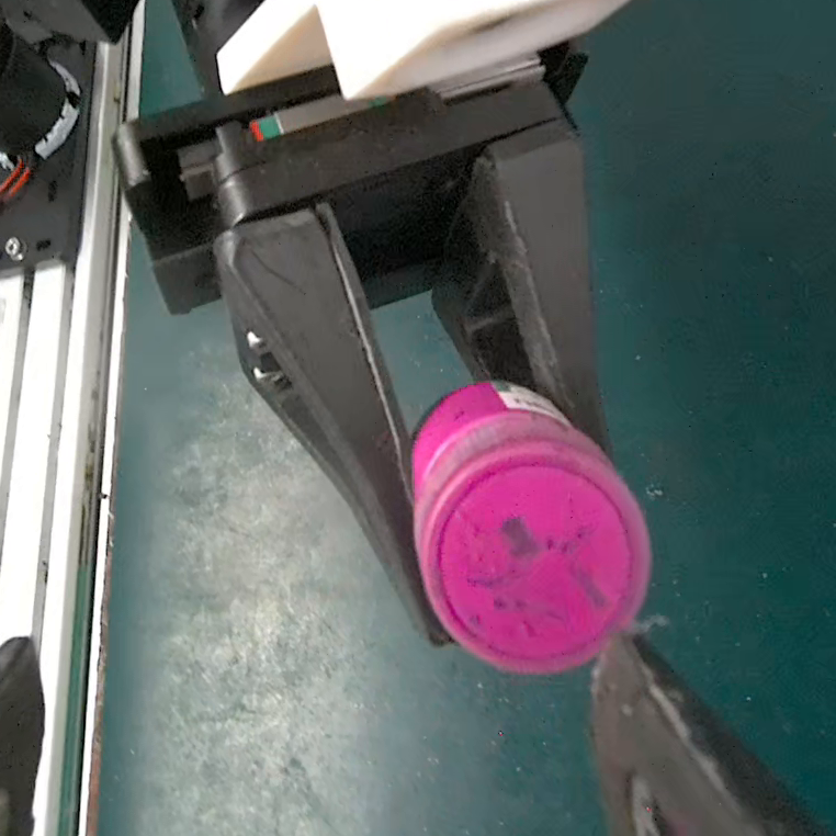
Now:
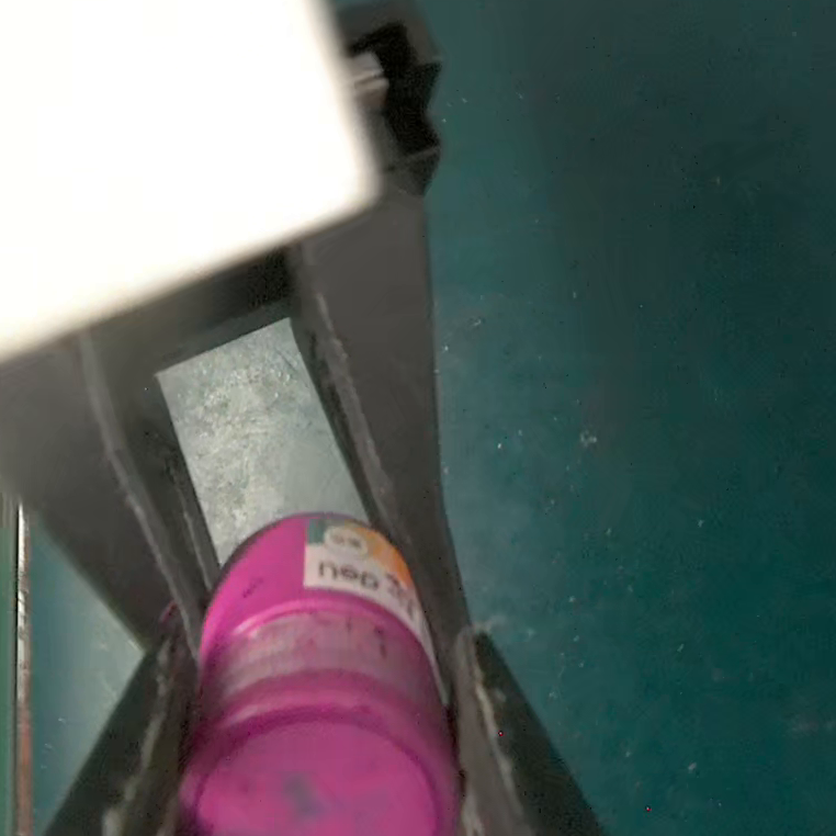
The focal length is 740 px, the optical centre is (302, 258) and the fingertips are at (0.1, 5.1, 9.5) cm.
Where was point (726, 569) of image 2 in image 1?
[794, 622]
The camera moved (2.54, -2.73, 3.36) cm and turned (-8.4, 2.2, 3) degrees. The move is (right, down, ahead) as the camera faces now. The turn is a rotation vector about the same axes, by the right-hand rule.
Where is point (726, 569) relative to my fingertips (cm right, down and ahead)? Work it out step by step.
In image 1: (794, 622)
Lens distortion: small
Corrected for the turn = (794, 622) rotated by (8.4, -2.2, -3) degrees = (743, 466)
Parallax in y = 466 - 569 = -103 px
Pixels from centre = 466 - 258 = 208 px
Depth = (focal length * move down - pixels from centre * move ahead) / parallax = (740 * (-2.73) - 208 * 3.36) / (-103) = (-2020.2 - 698.88) / (-103) = -2719.08 / (-103) = 26.4 cm
Right of the camera ~ 15.1 cm
Down from the camera ~ 10.4 cm
Offset = (right, down, depth) - fingertips = (15.1, 10.4, 26.4) - (0.1, 5.1, 9.5) = (15.0, 5.3, 16.9) cm
Would closing now pinch that exact spot? no
